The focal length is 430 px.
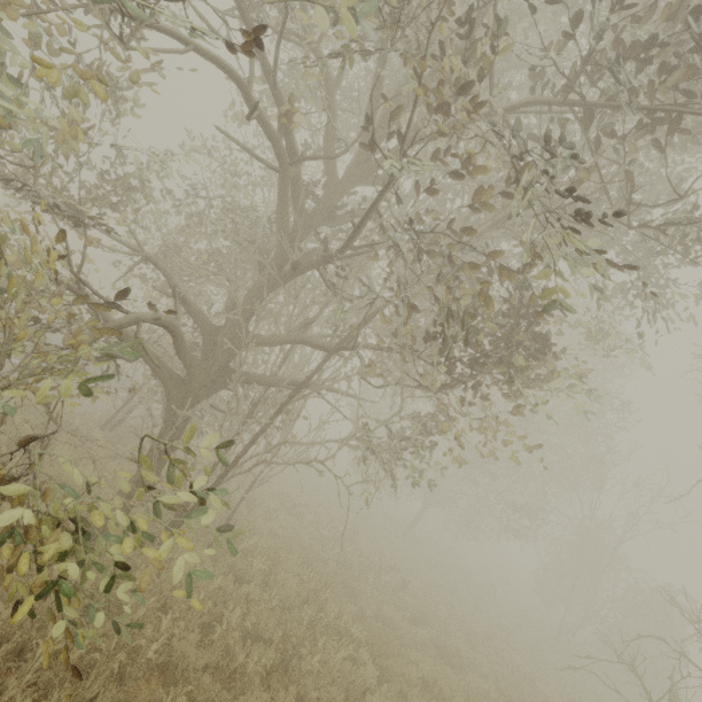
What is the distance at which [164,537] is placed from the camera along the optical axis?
300 centimetres

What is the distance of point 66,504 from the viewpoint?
309cm

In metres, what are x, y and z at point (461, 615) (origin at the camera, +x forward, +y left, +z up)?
(15.39, -3.93, -9.39)

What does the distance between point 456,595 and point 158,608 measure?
15.3 meters

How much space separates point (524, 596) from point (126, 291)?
3247cm

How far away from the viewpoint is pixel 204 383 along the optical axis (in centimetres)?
704

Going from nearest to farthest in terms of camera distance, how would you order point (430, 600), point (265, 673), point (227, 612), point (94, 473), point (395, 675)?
1. point (265, 673)
2. point (227, 612)
3. point (94, 473)
4. point (395, 675)
5. point (430, 600)

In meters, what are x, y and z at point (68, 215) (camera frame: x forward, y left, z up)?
(5.14, 3.39, 1.64)

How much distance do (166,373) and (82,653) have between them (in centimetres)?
361

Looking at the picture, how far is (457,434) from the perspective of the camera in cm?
556

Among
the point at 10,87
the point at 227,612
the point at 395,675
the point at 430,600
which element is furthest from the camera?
the point at 430,600

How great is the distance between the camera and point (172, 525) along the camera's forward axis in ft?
26.0

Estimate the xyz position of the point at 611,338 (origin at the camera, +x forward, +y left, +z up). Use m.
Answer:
(5.74, -3.50, 0.17)

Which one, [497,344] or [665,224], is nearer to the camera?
[665,224]

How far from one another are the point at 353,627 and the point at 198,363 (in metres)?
6.18

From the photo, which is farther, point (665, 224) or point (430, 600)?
point (430, 600)

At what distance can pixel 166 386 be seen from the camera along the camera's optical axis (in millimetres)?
6863

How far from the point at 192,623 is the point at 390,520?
19.7m

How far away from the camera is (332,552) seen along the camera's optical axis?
12749 mm

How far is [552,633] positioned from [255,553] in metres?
21.1

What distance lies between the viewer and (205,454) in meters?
3.69

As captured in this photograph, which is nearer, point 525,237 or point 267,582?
point 525,237

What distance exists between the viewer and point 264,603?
25.6 ft
